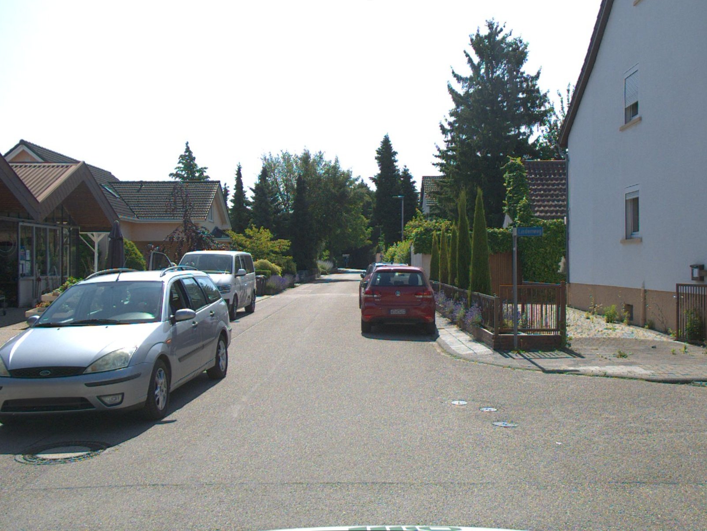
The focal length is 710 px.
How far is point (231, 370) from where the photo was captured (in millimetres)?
10293

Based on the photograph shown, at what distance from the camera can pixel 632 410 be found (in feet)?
25.2

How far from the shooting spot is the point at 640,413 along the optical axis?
7.51 metres

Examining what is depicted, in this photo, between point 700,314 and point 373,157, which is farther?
point 373,157

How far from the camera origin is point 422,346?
1400cm

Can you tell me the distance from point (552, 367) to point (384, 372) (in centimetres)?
270

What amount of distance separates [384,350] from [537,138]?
4172 cm

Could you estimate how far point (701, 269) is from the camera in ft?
44.4

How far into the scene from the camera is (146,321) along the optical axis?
822 cm

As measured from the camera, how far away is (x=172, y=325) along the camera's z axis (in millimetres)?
8190

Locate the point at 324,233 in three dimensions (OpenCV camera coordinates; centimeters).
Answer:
(-276, -289, 6734)

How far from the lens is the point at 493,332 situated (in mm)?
13281

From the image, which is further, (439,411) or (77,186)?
(77,186)

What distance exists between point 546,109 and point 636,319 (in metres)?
38.3

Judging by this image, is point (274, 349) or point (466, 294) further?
point (466, 294)

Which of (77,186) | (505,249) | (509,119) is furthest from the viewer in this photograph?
(509,119)

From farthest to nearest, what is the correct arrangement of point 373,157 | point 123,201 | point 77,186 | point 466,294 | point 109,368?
1. point 373,157
2. point 123,201
3. point 77,186
4. point 466,294
5. point 109,368

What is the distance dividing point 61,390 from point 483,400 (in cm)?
456

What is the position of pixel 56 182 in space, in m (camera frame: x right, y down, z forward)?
(-9.25, -2.48, 22.42)

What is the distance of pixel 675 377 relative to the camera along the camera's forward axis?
10.1 m

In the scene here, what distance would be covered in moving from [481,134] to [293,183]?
19.8 metres

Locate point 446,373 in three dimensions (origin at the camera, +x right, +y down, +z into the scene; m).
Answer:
(1.37, 1.51, 10.49)

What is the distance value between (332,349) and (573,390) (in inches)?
210
